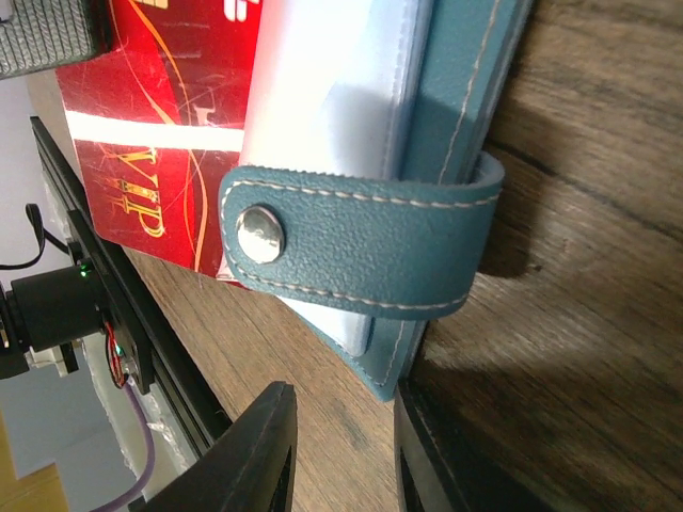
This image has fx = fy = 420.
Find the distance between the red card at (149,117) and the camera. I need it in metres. Around 0.098 m.
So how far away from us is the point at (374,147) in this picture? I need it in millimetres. Depth: 69 mm.
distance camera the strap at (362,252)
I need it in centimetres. Depth: 6.1 cm.
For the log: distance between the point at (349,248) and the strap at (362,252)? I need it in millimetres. approx 2 mm
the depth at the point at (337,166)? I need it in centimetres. About 7.6 cm.
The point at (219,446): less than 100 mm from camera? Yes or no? Yes.
